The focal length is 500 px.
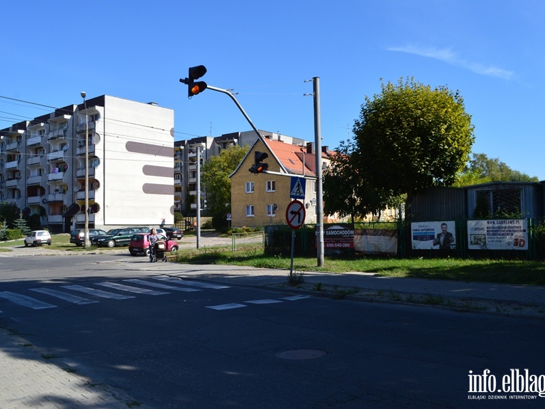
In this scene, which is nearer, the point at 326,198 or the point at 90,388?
the point at 90,388

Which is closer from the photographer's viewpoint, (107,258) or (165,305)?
(165,305)

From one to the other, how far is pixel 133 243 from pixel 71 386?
28.2 meters

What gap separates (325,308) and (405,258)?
1088 cm

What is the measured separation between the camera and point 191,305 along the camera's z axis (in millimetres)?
11619

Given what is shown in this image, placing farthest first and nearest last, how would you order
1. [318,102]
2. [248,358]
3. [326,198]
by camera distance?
[326,198] > [318,102] > [248,358]

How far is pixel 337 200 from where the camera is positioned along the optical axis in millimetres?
28200

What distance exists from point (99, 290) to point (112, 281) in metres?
2.41

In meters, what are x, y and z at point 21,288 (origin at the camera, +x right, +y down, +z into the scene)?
(-7.84, 2.62, 15.59)

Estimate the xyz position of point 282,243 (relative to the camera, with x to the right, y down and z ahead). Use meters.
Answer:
(0.48, 1.96, 24.93)

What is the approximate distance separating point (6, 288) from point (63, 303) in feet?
15.4

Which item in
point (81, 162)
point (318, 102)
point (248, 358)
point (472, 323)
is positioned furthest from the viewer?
point (81, 162)

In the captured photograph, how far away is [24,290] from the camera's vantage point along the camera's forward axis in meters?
15.0

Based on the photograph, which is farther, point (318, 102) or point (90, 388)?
point (318, 102)

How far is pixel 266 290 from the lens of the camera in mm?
14304

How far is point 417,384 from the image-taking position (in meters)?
5.57

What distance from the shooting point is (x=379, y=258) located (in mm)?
21300

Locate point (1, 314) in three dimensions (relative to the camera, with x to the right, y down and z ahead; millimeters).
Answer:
(-5963, 2433, 10987)

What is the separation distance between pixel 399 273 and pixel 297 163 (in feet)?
135

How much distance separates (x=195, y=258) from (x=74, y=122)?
4561cm

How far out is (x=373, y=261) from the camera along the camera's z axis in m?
20.2

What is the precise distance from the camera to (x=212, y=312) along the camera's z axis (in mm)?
10623

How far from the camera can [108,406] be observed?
502 cm
